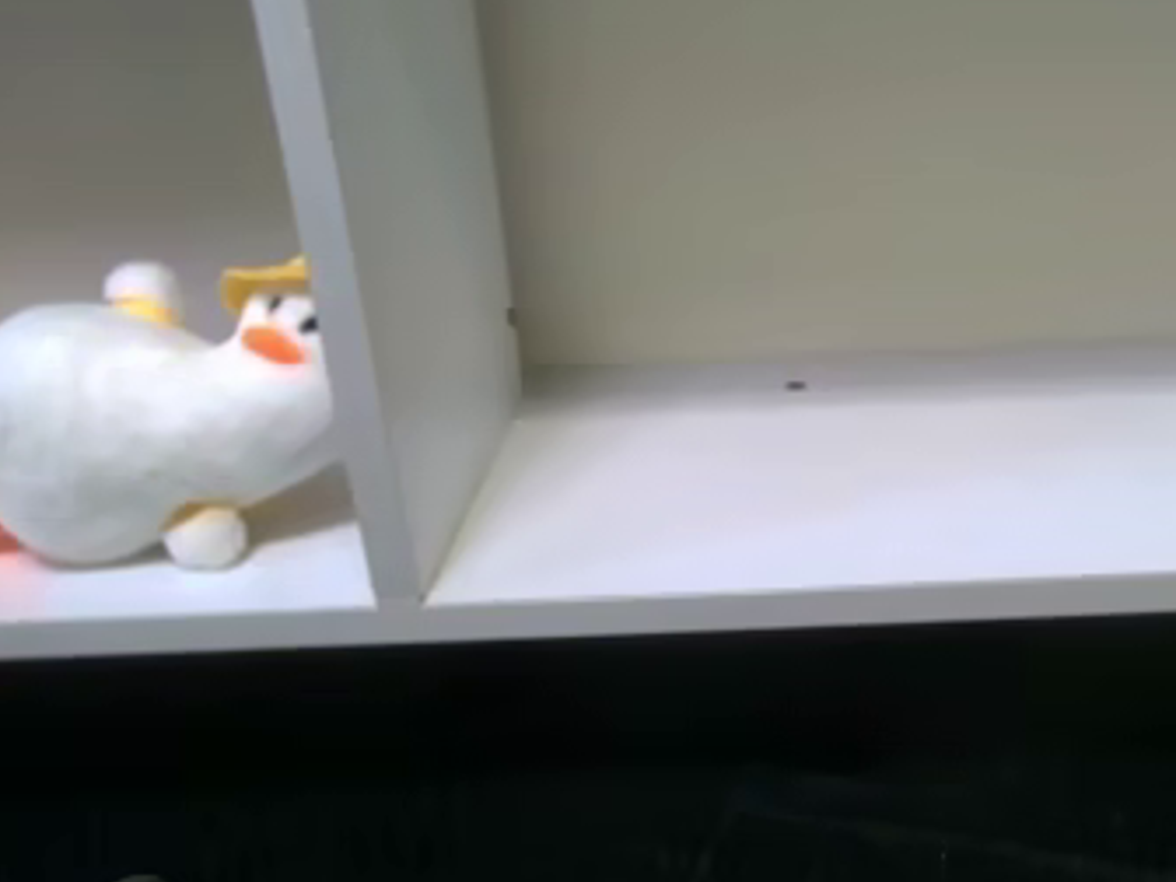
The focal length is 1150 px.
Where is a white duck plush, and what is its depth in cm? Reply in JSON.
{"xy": [134, 425], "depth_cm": 31.6}
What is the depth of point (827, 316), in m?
0.458
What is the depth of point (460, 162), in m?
0.374
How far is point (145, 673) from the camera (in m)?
0.452
